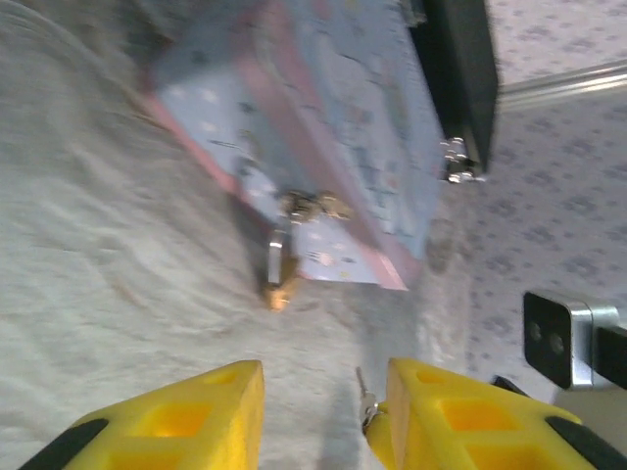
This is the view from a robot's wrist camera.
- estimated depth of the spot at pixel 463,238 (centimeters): 62.5
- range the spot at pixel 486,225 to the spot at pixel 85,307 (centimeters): 75.7
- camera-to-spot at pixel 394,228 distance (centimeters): 21.7
